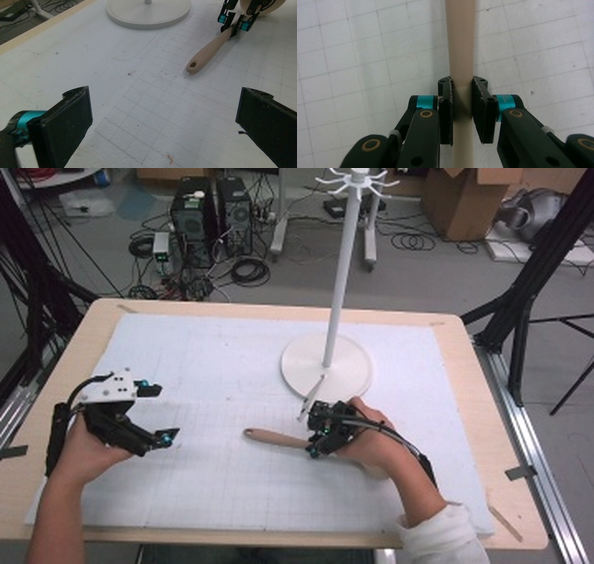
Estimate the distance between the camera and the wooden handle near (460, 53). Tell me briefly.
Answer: Close to 0.085 meters.
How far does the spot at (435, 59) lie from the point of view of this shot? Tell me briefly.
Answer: Looks like 0.113 meters.
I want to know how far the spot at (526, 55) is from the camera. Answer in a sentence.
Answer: The depth is 0.109 meters.
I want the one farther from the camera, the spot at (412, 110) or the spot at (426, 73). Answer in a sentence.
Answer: The spot at (426, 73) is the farther one.
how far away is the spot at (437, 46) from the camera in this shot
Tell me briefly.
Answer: Close to 0.114 meters.
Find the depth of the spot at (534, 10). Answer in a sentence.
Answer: I'd say 0.110 meters.
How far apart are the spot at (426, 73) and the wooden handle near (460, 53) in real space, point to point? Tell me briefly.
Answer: Best guess: 0.038 meters.
